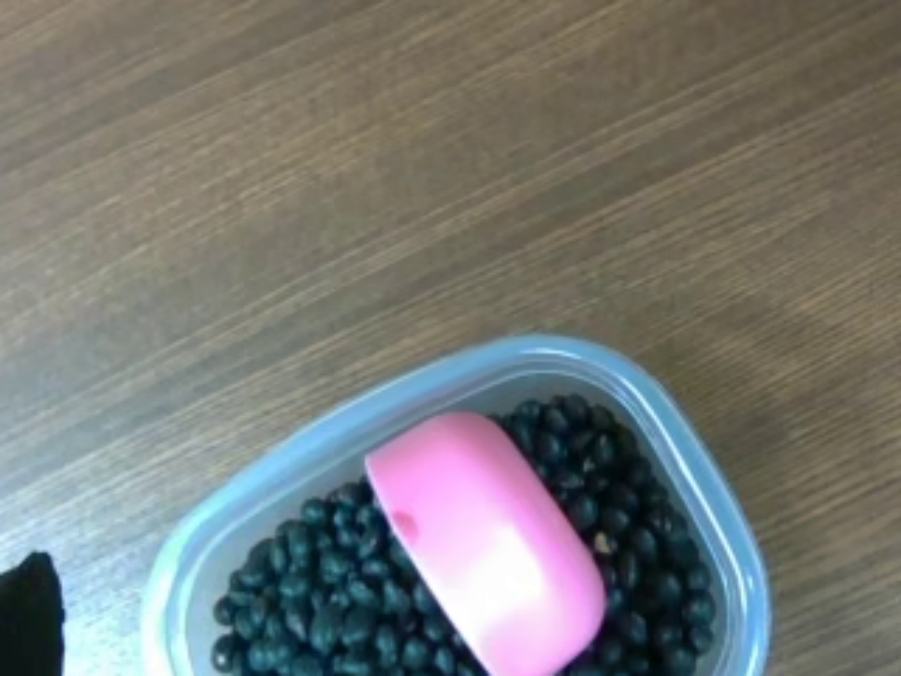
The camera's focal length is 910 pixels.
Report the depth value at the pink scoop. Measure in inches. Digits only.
8.4

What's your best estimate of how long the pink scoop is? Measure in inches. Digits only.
2.7

